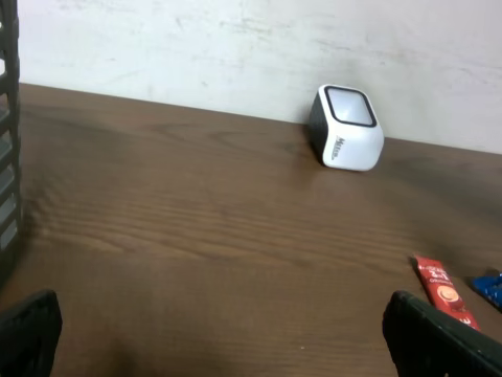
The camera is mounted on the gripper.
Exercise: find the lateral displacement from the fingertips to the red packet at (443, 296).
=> Right 8.2 inches
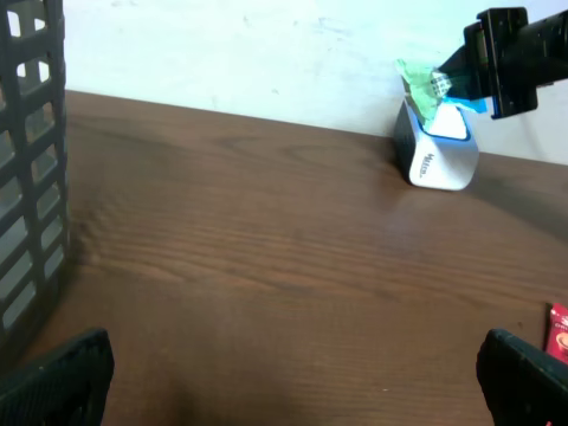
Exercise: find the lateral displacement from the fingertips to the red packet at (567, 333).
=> Right 9.4 inches
